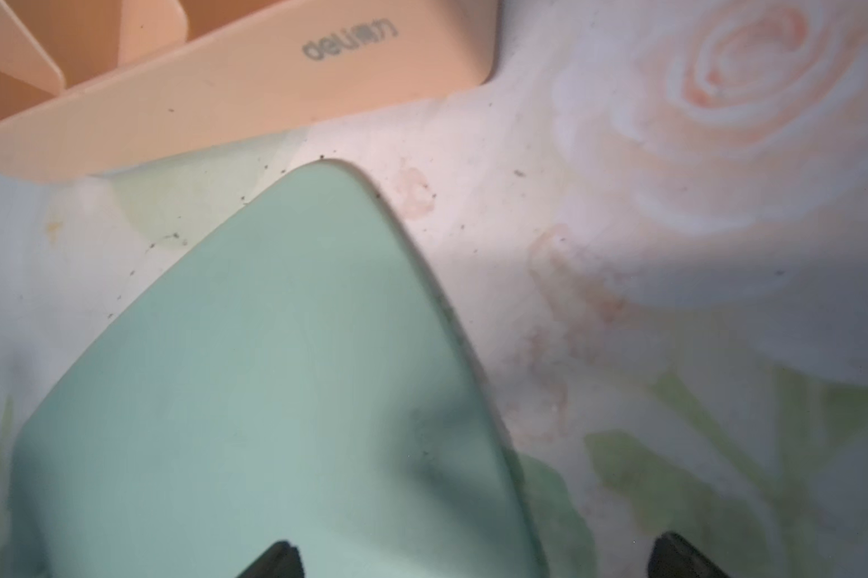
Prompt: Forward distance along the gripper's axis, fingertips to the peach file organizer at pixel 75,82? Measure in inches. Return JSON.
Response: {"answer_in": 4.2}

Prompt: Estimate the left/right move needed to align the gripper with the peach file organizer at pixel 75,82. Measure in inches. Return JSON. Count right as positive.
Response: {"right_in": -6.0}

